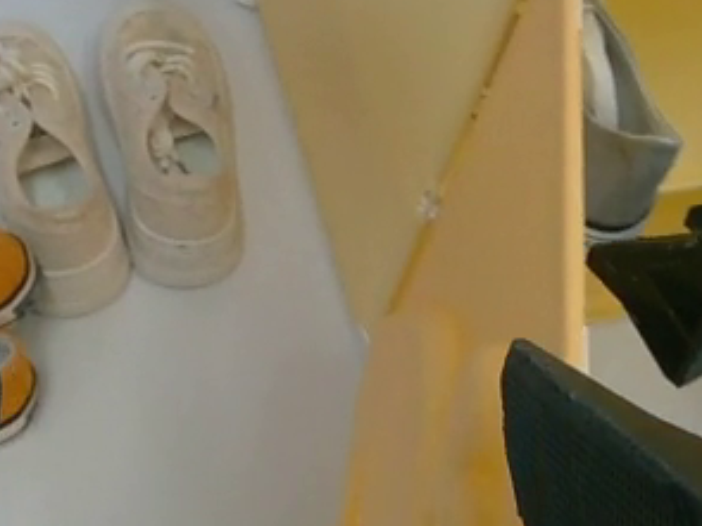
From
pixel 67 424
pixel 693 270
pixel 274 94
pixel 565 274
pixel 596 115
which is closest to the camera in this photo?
pixel 565 274

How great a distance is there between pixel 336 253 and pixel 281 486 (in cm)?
16.9

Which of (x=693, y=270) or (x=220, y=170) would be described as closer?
(x=693, y=270)

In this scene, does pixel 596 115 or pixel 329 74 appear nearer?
pixel 596 115

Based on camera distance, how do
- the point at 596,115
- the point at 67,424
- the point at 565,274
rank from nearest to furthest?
the point at 565,274 → the point at 596,115 → the point at 67,424

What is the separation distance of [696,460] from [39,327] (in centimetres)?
55.7

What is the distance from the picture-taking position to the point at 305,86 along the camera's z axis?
67.0 centimetres

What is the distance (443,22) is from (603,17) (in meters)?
0.10

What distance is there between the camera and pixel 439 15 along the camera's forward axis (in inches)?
16.89

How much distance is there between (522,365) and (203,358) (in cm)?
48.5

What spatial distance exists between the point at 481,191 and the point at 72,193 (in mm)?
313

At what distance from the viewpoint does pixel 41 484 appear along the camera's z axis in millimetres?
545

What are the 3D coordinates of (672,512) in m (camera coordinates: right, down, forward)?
(0.030, 0.024, 0.091)

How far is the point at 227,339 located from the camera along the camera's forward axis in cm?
61.8

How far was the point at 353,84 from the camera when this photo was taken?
56.4cm

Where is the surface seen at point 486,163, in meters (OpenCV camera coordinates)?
(0.053, -0.040, 0.380)

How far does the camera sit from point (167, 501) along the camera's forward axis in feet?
1.81

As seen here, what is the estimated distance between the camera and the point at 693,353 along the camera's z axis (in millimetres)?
399

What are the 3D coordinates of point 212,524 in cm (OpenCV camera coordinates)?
(-8.2, 15.5, 54.8)

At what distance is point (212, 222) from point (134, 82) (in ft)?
0.39

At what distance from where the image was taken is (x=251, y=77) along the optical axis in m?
0.75

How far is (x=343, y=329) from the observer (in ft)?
2.08
